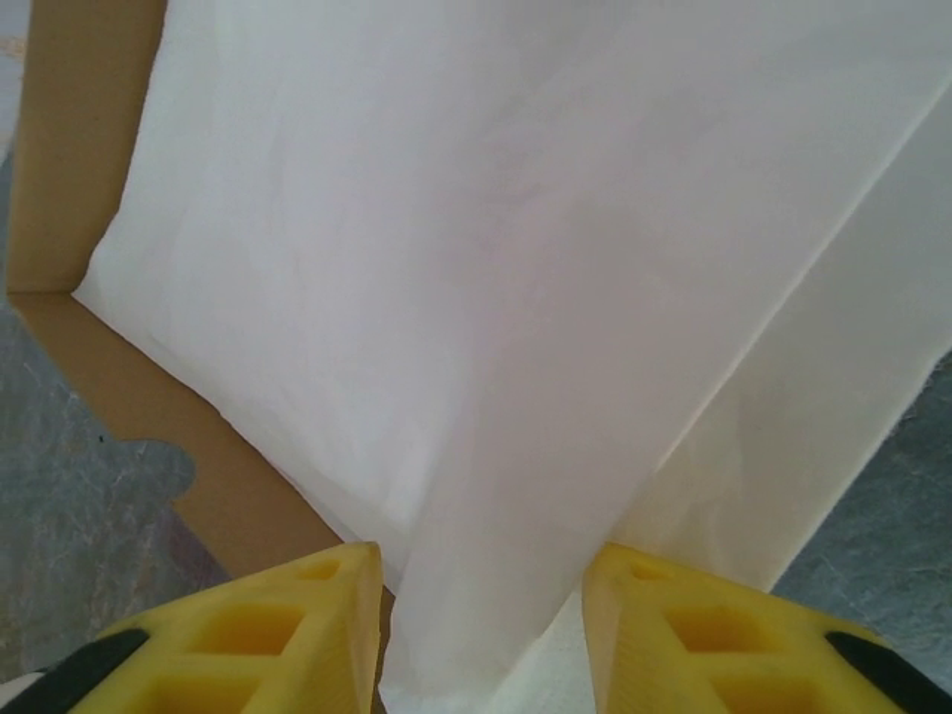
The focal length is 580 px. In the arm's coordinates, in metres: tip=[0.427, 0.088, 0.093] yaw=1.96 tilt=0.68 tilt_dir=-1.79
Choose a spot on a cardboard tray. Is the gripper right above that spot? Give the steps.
Cardboard tray: pixel (89, 179)
Spot straight below the gripper: (514, 549)
Error right in the image ≈ -0.194 m
Error up in the image ≈ 0.088 m
Image right, in the arm's axes = (cos(yaw), sin(yaw)) = (cos(1.96), sin(1.96)) = (-0.379, 0.925)
Image up, in the arm's axes = (-sin(yaw), cos(yaw)) = (-0.925, -0.379)
Move = error right · image right + error up · image up = -0.194 · (-0.379, 0.925) + 0.088 · (-0.925, -0.379) = (-0.008, -0.213) m
New position = tip + move = (0.427, 0.088) + (-0.008, -0.213) = (0.419, -0.125) m
Length of the move = √((-0.008)² + (-0.213)²) = 0.213 m
Lined up (within 0.02 m)? 0.213 ≥ 0.02, so no
